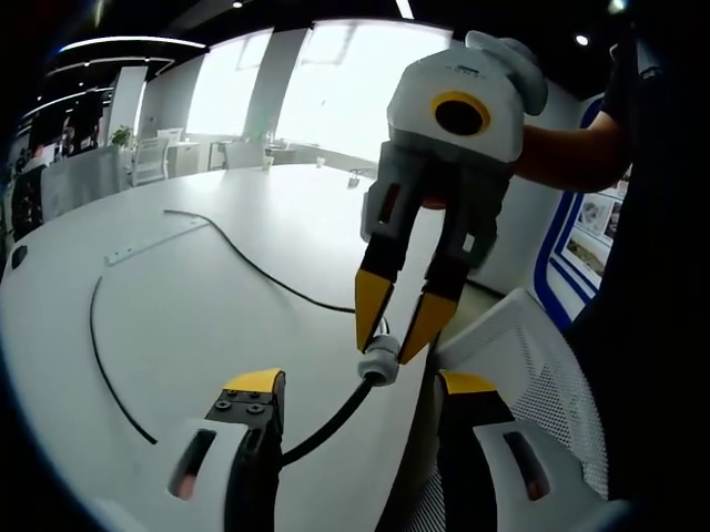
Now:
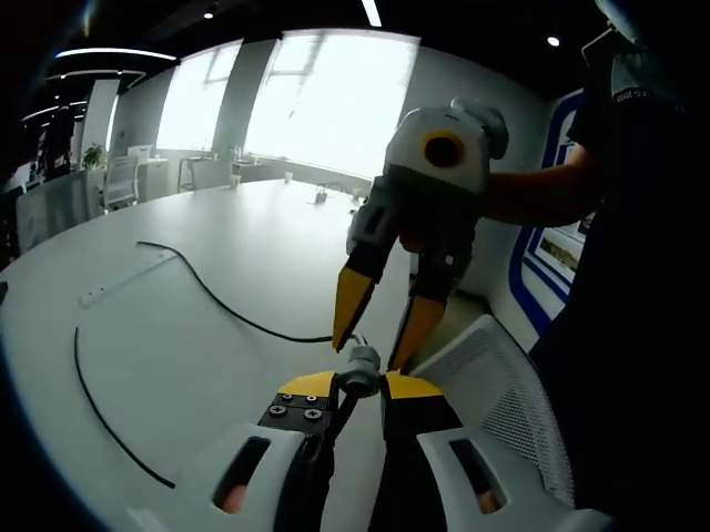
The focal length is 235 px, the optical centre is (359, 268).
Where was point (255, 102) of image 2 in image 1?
[287, 89]
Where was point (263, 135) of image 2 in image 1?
[295, 122]
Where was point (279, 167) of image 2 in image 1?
[311, 153]
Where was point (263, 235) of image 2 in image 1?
[297, 211]
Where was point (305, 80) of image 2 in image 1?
[337, 69]
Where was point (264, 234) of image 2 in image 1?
[298, 210]
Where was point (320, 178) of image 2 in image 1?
[352, 165]
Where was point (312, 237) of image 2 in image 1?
[345, 216]
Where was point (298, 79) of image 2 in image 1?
[331, 68]
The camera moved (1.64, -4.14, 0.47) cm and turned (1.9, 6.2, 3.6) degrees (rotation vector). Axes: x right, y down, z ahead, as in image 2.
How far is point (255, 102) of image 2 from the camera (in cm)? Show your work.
In image 1: (287, 89)
Lens distortion: too large to triangulate
Depth ≈ 230.4 cm
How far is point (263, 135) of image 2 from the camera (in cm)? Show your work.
In image 1: (295, 122)
Lens distortion: too large to triangulate
Depth ≈ 251.0 cm
